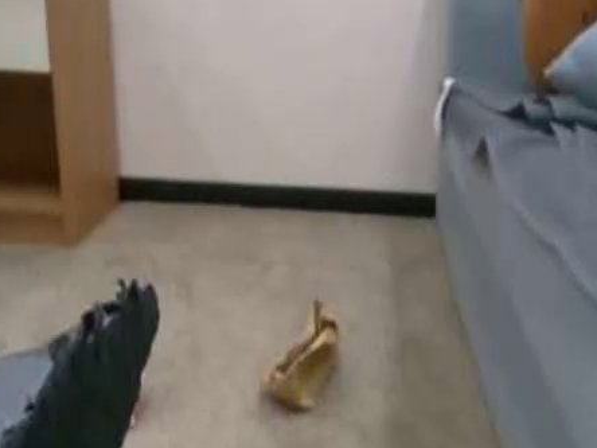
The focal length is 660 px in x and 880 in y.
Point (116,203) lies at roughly 1744 mm from the camera.
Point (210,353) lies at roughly 1076 mm from the camera.
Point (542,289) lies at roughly 540 mm from the camera.
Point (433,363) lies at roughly 1062 mm from the camera.
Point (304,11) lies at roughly 1680 mm from the camera.
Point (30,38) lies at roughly 1397 mm from the camera.
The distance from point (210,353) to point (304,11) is 833 mm.
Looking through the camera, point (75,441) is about 93 mm away.
